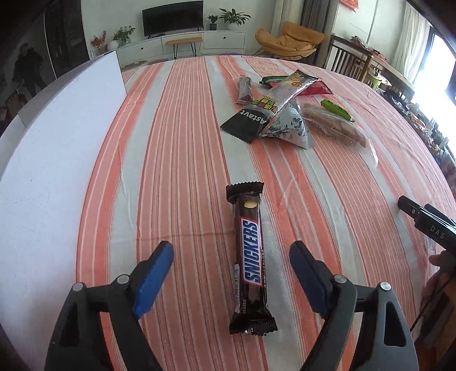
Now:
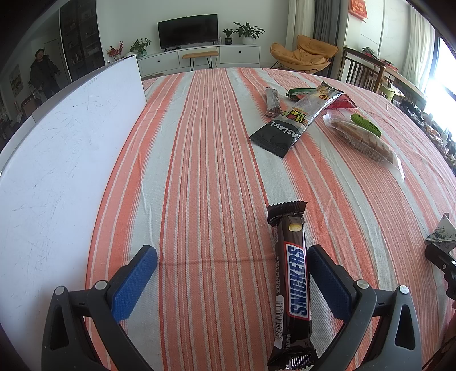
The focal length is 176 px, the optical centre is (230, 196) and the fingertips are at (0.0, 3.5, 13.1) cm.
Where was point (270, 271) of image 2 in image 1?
[230, 243]
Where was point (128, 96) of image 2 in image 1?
[108, 91]
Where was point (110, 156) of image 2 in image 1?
[94, 148]
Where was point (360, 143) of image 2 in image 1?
[332, 130]
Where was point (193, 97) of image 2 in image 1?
[170, 87]
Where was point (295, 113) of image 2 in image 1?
[265, 101]
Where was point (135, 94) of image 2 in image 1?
[114, 88]
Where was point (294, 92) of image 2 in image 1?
[268, 79]
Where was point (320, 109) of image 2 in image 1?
[291, 96]
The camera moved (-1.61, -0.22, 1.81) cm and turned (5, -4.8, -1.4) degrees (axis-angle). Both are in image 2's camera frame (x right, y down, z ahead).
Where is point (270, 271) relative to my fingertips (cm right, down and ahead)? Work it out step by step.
In image 1: (230, 243)
Lens distortion: too large to triangulate
Depth ≈ 10.4 cm
Right of the camera ≈ 2.6 cm
Down from the camera ≈ 4.8 cm
Offset = (right, down, depth) - fingertips = (2.6, 4.8, 10.4) - (0.0, 3.5, 13.1) = (2.6, 1.3, -2.7) cm
Between the fingers? maybe
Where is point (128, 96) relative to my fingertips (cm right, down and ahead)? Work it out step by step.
In image 1: (108, 91)
Lens distortion: too large to triangulate
Depth ≈ 18.2 cm
Right of the camera ≈ -14.1 cm
Down from the camera ≈ -13.6 cm
Offset = (right, down, depth) - fingertips = (-14.1, -13.6, 18.2) - (0.0, 3.5, 13.1) = (-14.1, -17.1, 5.1) cm
Between the fingers? no
